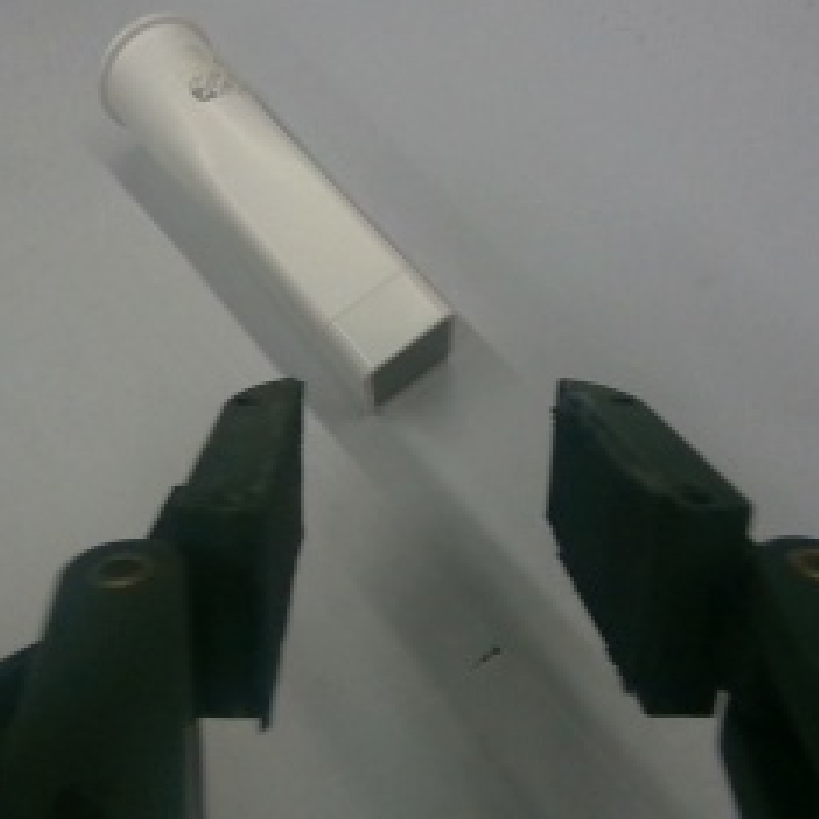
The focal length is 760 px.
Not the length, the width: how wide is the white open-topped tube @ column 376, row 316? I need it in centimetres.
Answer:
2.0 cm
